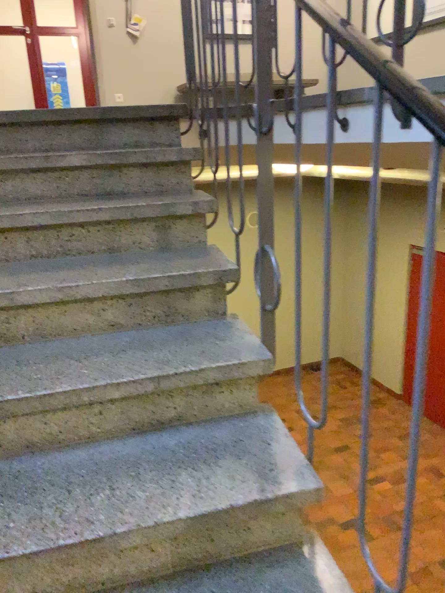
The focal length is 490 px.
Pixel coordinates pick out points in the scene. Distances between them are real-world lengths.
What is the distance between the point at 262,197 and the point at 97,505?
0.80 metres

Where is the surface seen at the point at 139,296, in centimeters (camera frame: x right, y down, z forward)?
(-25, 2, 147)

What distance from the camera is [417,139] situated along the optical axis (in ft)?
5.50

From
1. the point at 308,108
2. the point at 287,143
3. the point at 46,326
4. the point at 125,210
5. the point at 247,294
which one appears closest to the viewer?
the point at 46,326

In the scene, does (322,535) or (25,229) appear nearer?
(322,535)

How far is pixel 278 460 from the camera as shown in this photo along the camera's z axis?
43.8 inches

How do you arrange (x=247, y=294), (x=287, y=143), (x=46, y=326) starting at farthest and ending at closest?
(x=287, y=143), (x=247, y=294), (x=46, y=326)

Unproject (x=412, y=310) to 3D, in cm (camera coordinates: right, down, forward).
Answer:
(27, 3, 70)

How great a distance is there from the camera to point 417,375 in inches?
28.5

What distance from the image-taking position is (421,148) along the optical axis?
5.41ft

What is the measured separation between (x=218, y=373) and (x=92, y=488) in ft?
1.28

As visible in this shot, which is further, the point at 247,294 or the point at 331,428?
the point at 247,294

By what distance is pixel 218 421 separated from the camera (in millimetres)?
1291

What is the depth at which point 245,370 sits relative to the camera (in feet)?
4.14

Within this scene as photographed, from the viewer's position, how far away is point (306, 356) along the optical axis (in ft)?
4.91

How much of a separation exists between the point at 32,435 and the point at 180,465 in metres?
0.38

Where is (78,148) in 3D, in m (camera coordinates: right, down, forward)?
(-0.58, -0.58, 2.00)

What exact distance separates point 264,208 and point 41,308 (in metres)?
0.70

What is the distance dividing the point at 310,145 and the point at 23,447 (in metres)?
1.54

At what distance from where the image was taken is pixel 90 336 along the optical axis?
144 centimetres

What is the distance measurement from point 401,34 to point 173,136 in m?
0.98

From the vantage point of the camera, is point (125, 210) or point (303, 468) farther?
point (125, 210)

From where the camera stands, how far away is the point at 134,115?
85.4 inches
